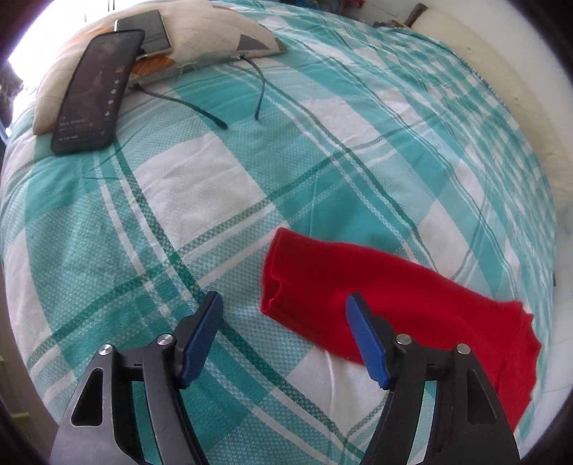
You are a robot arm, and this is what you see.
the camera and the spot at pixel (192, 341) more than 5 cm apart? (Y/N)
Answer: Y
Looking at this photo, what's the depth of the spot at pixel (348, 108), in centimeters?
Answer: 22.2
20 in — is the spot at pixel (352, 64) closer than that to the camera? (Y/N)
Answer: Y
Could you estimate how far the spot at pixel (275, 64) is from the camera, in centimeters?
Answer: 23.4
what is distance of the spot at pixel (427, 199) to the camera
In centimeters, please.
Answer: 19.8
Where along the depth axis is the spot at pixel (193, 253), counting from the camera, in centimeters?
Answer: 12.1
